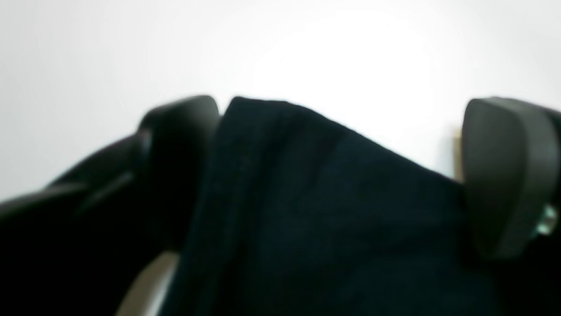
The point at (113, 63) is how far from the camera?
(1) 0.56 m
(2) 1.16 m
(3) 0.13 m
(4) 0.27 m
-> 3
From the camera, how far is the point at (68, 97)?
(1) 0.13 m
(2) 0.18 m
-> 1
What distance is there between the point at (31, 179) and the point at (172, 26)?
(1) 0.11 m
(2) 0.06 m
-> 2
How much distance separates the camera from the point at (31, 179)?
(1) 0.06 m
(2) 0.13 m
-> 2
